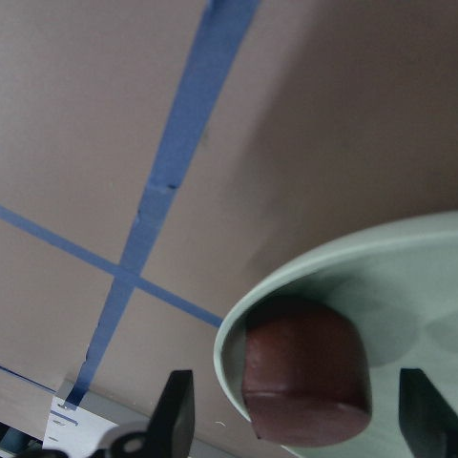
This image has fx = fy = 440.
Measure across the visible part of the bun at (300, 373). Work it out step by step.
True size ≈ 4.2 cm
Endpoints: (242, 373), (368, 373)
Size in the image = 368 - 242 = 126 px
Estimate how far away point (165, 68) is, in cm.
10.8
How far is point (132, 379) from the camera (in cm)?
28.0
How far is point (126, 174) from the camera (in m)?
0.141
